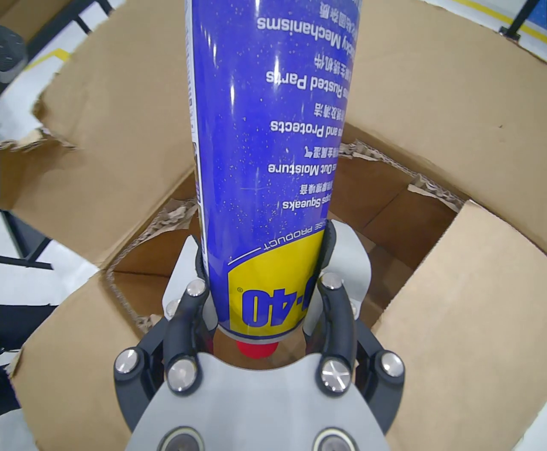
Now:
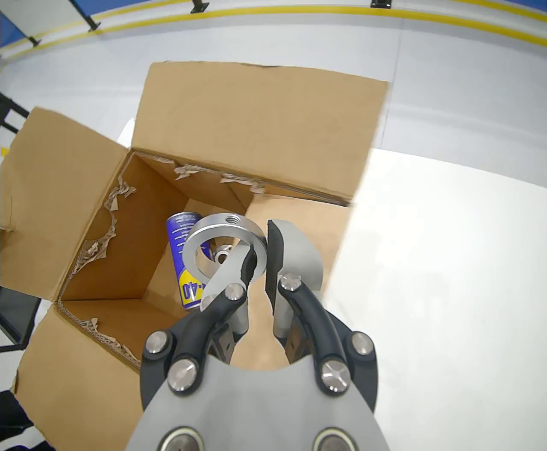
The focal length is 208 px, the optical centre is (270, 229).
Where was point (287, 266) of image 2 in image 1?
moved
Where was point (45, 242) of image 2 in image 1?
[115, 182]
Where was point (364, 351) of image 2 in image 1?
on the gripper
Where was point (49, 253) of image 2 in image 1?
[116, 200]
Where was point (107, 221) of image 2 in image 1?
hidden
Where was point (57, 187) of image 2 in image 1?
[158, 106]
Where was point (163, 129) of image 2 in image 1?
hidden
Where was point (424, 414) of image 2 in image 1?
out of view
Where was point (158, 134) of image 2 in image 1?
hidden
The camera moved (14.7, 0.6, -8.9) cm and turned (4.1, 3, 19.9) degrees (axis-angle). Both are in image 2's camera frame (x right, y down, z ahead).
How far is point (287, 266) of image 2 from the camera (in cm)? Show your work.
In image 1: it moved, so can't triangulate
Estimated depth ≈ 9.2 cm
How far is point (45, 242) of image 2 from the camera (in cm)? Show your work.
In image 1: (115, 182)
Lens distortion: too large to triangulate
Estimated depth ≈ 24.5 cm
